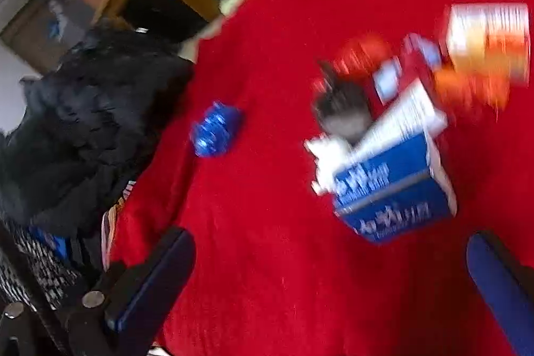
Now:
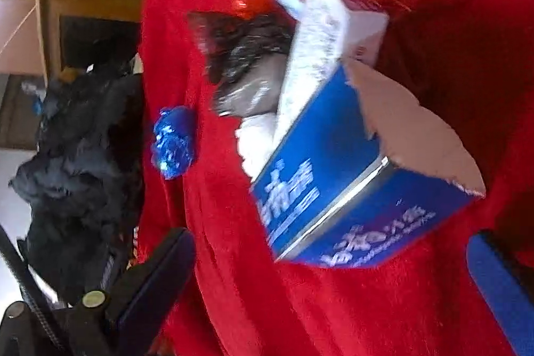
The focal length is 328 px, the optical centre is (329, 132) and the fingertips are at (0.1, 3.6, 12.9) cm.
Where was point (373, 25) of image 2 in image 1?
[440, 123]
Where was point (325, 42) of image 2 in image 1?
[415, 119]
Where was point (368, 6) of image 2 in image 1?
[440, 113]
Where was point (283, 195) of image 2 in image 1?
[366, 180]
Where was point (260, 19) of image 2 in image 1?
[353, 83]
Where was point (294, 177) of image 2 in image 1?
[373, 170]
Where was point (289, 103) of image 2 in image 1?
[377, 137]
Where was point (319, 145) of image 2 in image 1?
[400, 161]
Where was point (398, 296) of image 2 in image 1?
[390, 266]
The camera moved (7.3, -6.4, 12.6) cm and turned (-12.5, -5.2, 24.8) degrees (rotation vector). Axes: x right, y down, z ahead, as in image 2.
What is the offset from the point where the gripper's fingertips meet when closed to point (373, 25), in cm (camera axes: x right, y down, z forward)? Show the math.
Match in image 1: (440, 123)
Lens distortion: too large to triangulate
Depth: about 11.5 cm
Right of the camera: about 1.6 cm
Down from the camera: about -3.9 cm
Offset = (right, down, depth) - fingertips = (1.6, -3.9, 11.5) - (0.1, 3.6, 12.9) = (1.5, -7.5, -1.4) cm
Is that point where the fingertips would close? no
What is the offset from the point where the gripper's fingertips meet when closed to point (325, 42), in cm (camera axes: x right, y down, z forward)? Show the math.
Match in image 1: (415, 119)
Lens distortion: small
Corrected for the turn = (415, 119) rotated by (12.5, 5.2, -24.8) degrees = (421, 1)
Disparity in x = 421 - 325 = 96 px
Pixels from centre = 421 - 329 = 92 px
Depth = (focal length * move right - pixels from centre * move ahead) / disparity = (328 * 7.3 - 92 * 12.6) / 96 = (2394.4 - 1159.2) / 96 = 1235.2 / 96 = 12.9 cm
Right of the camera = (x - centre x) * depth / focal length = (325 - 329) * 12.9 / 328 = -0.2 cm
Down from the camera = (y - centre y) * depth / focal length = (42 - 132) * 12.9 / 328 = -3.5 cm
Offset = (right, down, depth) - fingertips = (-0.2, -3.5, 12.9) - (0.1, 3.6, 12.9) = (-0.3, -7.1, 0.0) cm
Is that point where the fingertips would close? no
